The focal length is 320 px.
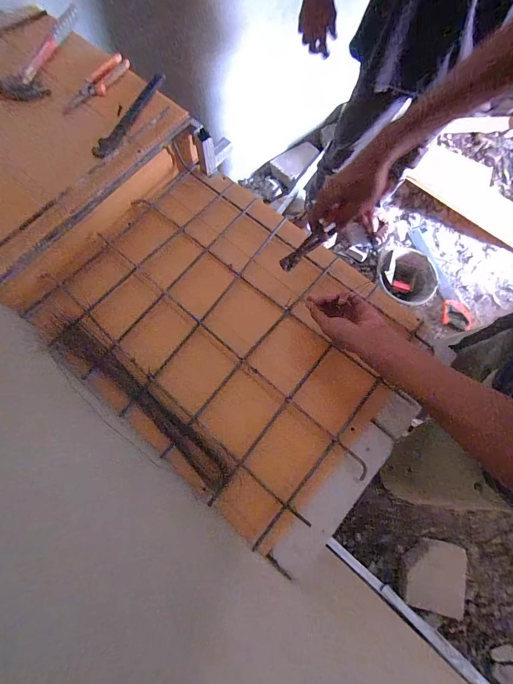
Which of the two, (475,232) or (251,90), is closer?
(251,90)

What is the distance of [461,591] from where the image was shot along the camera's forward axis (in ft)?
3.901

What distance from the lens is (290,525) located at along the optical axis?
1.826 ft

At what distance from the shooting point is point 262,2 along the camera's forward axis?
1051mm

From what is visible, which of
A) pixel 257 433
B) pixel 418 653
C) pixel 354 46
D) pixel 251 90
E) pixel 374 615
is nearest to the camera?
pixel 257 433

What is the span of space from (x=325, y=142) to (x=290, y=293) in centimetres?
140.2

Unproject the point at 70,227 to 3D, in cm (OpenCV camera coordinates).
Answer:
(-38.2, -23.6, 65.4)

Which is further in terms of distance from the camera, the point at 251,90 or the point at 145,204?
the point at 251,90

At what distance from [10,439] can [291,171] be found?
1.627m

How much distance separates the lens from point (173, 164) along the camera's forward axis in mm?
723

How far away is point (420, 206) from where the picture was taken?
1600 millimetres

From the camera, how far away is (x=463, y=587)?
3.912 ft

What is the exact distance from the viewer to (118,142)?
646mm

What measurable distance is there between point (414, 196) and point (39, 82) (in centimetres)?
156.1

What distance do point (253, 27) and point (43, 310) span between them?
1218mm

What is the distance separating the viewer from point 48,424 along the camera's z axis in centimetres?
55.6

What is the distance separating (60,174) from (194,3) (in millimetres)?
741

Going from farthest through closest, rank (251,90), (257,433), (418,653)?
(251,90) → (418,653) → (257,433)

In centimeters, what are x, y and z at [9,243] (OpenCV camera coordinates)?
(-46.7, -18.7, 60.1)

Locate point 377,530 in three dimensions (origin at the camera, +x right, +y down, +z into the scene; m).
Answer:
(0.483, 0.752, 1.270)

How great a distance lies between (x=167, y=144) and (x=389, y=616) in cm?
160.9

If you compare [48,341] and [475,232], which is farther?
[475,232]

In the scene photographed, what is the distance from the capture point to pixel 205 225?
713 mm
